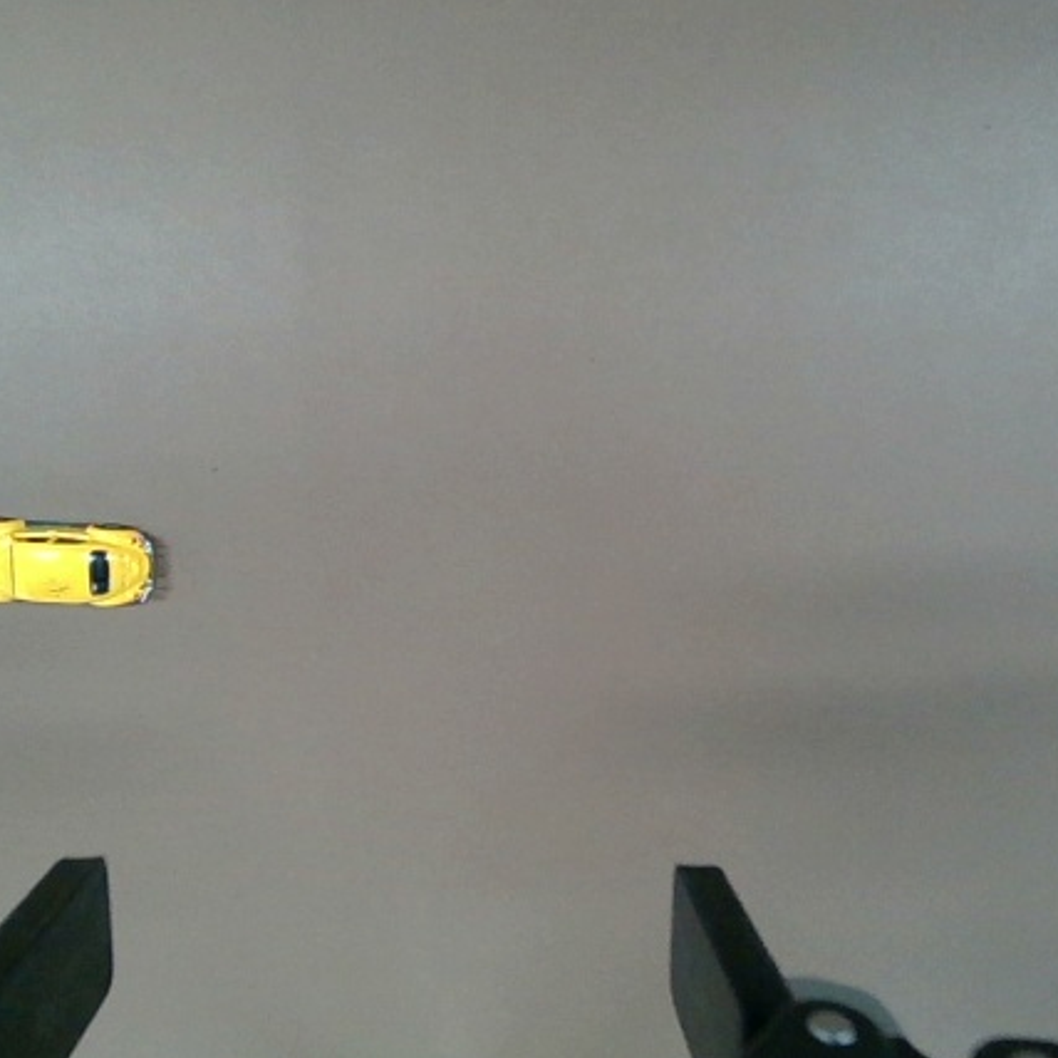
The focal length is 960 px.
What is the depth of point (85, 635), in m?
0.574
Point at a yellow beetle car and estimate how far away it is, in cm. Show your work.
Pixel: (18, 558)
Opposite edges: (58, 604), (62, 525)
Size in pixels = √((62 - 58)² + (604 - 525)²) = 79 px
True size ≈ 4.5 cm
Distance from the camera = focal length × true size / size in pixels = 960 × 4.5 / 79 = 54.7 cm
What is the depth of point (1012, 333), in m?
0.525
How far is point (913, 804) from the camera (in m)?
0.570
